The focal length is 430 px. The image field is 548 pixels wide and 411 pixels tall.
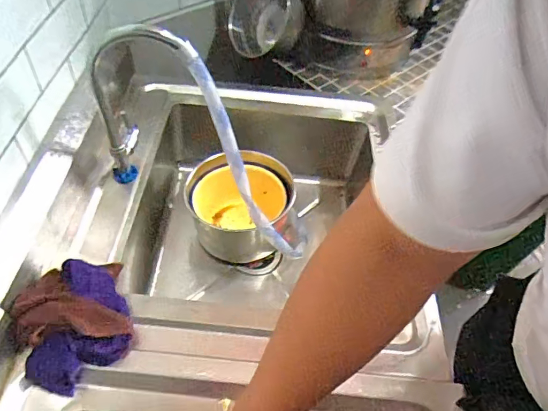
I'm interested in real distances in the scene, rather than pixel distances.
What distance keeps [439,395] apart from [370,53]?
31.71 inches

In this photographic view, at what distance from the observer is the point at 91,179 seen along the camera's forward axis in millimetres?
717

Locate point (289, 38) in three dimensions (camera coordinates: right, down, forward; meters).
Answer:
(0.036, -0.390, 1.003)

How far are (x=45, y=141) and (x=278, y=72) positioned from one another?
1.985ft

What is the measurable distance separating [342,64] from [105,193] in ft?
2.201

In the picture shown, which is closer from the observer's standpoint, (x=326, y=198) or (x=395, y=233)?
(x=395, y=233)

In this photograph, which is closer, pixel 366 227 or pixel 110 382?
pixel 366 227

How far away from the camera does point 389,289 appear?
0.379 m

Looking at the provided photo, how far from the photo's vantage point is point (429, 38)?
122.9 centimetres

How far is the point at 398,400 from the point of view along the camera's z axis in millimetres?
534

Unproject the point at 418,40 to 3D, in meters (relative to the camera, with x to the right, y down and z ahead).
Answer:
(0.372, -0.428, 1.140)

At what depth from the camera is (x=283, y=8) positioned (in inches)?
41.61

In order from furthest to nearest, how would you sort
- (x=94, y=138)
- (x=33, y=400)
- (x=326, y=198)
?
(x=326, y=198), (x=94, y=138), (x=33, y=400)

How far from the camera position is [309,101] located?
926 millimetres

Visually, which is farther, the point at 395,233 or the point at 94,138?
the point at 94,138

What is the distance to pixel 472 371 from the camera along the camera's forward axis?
55.5 cm

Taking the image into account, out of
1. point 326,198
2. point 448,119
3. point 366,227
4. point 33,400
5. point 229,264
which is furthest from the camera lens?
point 326,198

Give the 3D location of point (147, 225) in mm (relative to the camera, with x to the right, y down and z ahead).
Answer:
(-266, 41, 885)

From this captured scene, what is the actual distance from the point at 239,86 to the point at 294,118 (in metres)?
0.135

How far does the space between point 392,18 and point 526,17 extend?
910 mm

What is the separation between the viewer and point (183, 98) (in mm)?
899

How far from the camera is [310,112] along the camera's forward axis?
0.927 meters

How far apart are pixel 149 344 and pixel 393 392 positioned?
0.312 metres
